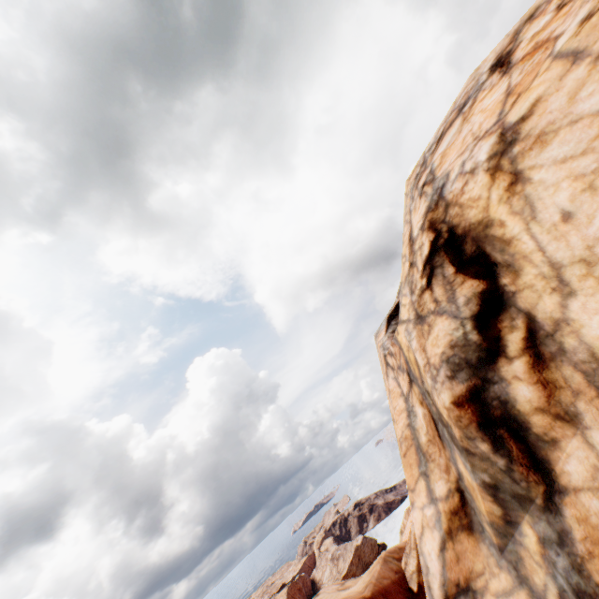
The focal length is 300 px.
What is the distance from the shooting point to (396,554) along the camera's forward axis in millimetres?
11969

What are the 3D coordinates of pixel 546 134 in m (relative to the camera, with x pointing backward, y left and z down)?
(-3.41, -2.81, -1.88)

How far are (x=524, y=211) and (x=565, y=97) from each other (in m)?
1.20

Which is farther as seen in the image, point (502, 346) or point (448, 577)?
point (448, 577)

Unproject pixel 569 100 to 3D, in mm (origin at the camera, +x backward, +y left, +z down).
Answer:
(-3215, -2898, -2135)

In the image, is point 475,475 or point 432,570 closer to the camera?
point 475,475

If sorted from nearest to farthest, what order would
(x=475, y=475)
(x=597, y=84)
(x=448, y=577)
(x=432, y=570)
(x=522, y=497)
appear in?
(x=597, y=84) → (x=522, y=497) → (x=475, y=475) → (x=448, y=577) → (x=432, y=570)

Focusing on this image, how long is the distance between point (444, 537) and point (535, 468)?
2.07m

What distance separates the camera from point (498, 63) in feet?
15.5

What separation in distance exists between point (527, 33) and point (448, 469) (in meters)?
6.51

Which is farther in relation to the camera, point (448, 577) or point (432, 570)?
point (432, 570)

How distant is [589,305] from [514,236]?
1.15 meters

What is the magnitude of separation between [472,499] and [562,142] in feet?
14.8

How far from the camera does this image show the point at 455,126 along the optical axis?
533 centimetres

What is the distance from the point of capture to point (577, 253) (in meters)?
3.09

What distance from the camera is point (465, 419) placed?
12.7 ft

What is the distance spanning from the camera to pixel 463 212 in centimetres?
459

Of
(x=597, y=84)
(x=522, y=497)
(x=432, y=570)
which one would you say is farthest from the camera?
(x=432, y=570)

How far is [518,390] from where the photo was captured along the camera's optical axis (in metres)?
3.51

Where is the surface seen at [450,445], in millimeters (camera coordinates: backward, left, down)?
(-4434, -2238, 2168)

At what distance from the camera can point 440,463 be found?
4.87m

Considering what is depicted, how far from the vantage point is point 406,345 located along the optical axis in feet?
18.3

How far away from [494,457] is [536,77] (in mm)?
4647
